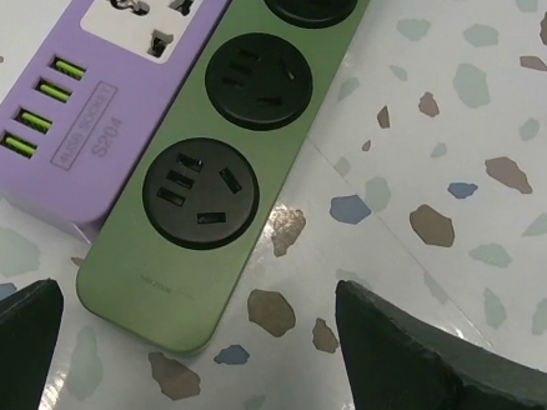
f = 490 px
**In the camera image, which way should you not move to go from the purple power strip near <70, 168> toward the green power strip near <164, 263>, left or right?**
left

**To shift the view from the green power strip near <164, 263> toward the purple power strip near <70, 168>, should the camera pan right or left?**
left

